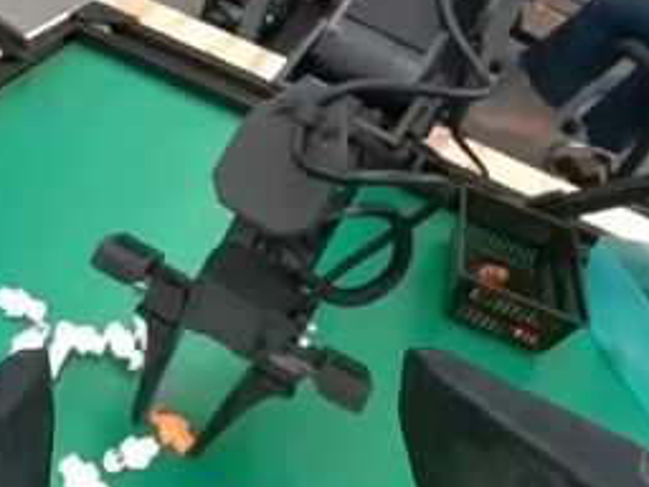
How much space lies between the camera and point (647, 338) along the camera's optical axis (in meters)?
0.694

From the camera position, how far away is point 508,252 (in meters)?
0.794

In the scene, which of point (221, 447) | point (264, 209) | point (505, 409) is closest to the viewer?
point (505, 409)

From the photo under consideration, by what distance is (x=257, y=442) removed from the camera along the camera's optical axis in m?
0.529

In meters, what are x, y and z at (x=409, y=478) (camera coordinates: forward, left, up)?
(0.555, -0.052, -0.152)

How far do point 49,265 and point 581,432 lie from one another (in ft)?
1.803

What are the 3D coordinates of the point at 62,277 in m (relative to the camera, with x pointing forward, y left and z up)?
(0.579, 0.192, -0.025)

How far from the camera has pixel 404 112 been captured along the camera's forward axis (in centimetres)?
43.4

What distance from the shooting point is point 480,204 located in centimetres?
80.7

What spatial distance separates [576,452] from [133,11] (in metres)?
0.972

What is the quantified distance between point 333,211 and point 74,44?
0.562 m

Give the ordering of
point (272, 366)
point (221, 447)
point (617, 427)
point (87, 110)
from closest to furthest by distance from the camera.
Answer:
point (272, 366) < point (221, 447) < point (617, 427) < point (87, 110)

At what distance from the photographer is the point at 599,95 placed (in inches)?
101.70

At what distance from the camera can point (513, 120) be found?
2.687 metres

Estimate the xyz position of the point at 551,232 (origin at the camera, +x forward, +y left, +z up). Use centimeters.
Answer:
(79.2, -19.6, 1.0)

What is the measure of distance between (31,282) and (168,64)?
39.0cm

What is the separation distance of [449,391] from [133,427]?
0.438 metres

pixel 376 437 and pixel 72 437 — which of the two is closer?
pixel 72 437

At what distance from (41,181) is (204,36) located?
1.269ft

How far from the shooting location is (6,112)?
0.715 m

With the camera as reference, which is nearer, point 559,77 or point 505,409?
point 505,409

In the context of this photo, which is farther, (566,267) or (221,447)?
(566,267)

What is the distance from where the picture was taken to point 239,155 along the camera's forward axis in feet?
1.284
